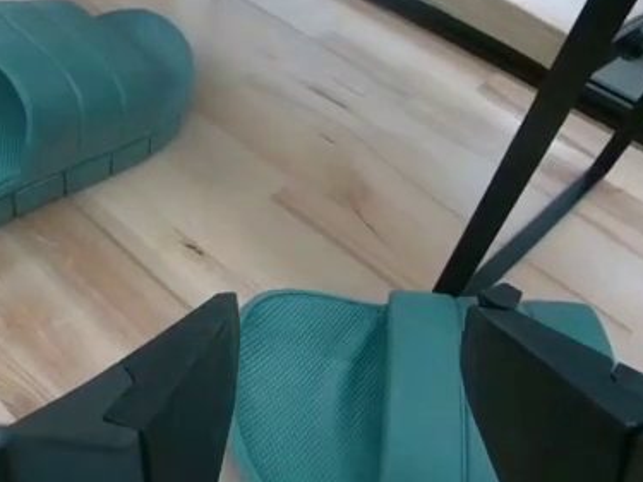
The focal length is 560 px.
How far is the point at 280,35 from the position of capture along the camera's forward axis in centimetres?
41.3

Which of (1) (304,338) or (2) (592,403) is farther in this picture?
(1) (304,338)

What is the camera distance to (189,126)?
325mm

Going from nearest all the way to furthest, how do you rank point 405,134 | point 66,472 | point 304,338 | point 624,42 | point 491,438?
1. point 66,472
2. point 491,438
3. point 624,42
4. point 304,338
5. point 405,134

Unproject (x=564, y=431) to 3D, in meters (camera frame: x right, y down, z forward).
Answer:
(0.031, 0.024, 0.073)

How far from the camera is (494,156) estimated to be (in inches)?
14.34

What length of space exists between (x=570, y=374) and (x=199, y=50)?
0.360 metres

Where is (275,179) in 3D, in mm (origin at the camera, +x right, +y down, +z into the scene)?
(-26, -35, 310)

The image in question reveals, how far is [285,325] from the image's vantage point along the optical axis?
0.720ft

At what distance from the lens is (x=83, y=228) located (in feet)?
0.857

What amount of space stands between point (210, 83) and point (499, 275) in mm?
214

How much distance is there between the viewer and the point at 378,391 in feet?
0.684

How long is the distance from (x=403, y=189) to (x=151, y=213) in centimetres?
14.3

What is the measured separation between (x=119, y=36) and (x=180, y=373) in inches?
10.65

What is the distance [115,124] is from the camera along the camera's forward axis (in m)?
0.265

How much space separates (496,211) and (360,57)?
0.255m

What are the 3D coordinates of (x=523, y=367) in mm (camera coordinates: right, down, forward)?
(29, 18, 82)

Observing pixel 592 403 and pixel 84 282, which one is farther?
pixel 84 282

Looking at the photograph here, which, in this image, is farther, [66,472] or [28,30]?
[28,30]

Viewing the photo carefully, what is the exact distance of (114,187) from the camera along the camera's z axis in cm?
28.2

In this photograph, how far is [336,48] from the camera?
1.361 ft

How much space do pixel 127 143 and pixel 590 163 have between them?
11.69 inches

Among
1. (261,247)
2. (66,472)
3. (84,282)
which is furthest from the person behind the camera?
(261,247)
